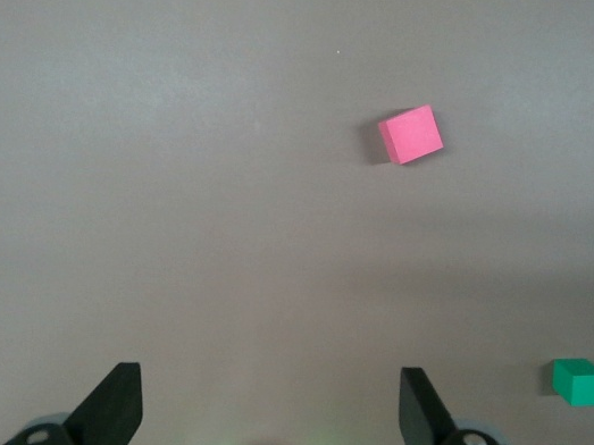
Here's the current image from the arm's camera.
Input: How far from the camera would you say point <326, 393> is? (Unit: cm) Roughly is fine.
Output: 70
Input: Distance from camera to the red cube at pixel <410, 134>: does it exceed 20 cm? Return a boolean.
Output: True
Input: Distance of point <551, 101> from the lens? (Unit: cm) Roughly is fine.
Output: 61
Input: what is distance of the green cube at pixel <579, 380> to the camera
(Unit: cm) Roughly is fine.
Output: 64
Input: How far from the camera would you say point <23, 263> is? (Unit: cm) Roughly is fine.
Output: 67
